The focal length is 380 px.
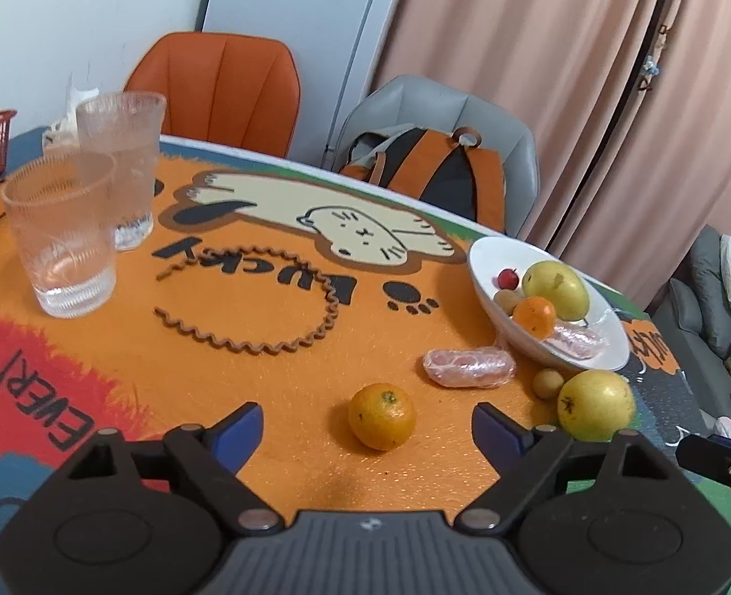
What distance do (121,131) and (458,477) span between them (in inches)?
13.07

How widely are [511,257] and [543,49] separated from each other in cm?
128.8

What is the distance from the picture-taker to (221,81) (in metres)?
0.85

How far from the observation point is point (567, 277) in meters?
0.35

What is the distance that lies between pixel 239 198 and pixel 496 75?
4.329 ft

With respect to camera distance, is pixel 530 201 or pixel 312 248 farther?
pixel 530 201

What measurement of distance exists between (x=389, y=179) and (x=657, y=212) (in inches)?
61.12

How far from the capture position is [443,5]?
1.12 m

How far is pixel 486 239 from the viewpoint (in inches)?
15.83

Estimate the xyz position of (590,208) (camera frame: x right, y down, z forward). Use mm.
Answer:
(1022, -418, 1479)

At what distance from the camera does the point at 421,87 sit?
0.82 metres

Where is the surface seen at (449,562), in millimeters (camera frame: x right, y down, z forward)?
(13, 41, 47)

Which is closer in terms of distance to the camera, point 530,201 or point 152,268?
point 152,268

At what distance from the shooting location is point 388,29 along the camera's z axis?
119.3 cm

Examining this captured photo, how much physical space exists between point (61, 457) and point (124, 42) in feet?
3.07

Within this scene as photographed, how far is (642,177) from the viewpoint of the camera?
4.350ft

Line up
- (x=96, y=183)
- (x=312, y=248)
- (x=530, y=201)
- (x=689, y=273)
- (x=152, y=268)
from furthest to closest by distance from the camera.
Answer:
(x=689, y=273) > (x=530, y=201) > (x=312, y=248) > (x=152, y=268) > (x=96, y=183)

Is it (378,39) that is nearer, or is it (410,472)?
(410,472)

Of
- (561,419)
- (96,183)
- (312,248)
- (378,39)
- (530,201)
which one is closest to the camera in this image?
(96,183)

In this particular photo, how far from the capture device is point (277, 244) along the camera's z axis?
35.1 cm

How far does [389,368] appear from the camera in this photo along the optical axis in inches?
10.67

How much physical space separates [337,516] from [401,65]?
5.139 feet

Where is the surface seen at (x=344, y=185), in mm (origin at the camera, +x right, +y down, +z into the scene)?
(-29, -155, 508)
